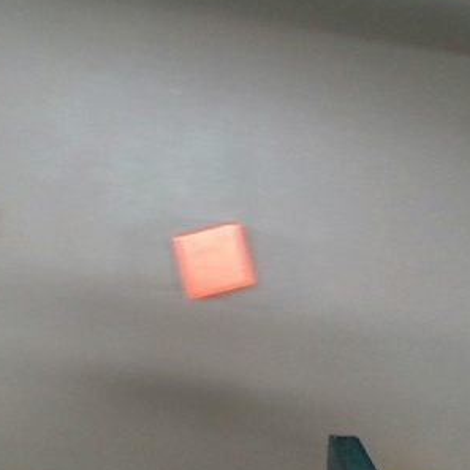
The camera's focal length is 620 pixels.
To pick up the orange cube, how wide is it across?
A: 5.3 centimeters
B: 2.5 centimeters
A
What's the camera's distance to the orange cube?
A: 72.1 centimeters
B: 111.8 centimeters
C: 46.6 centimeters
C
